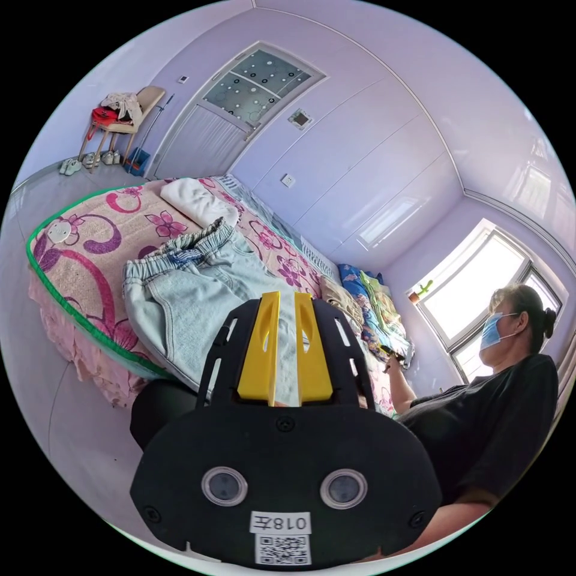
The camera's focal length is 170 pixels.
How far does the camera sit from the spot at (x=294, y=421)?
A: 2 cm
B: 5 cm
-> B: 5 cm
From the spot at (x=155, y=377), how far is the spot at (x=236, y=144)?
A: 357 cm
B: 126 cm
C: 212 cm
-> C: 212 cm
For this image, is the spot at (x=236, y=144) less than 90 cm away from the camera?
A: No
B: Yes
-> A: No
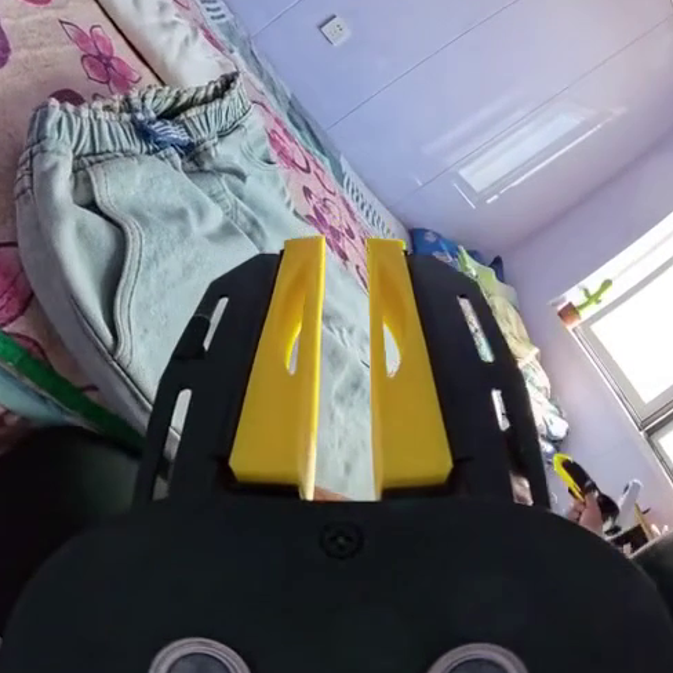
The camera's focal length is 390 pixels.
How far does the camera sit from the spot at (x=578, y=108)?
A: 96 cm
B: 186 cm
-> B: 186 cm
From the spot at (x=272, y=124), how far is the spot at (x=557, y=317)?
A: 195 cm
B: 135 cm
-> A: 195 cm
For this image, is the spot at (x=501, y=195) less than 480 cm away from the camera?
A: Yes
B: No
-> A: Yes
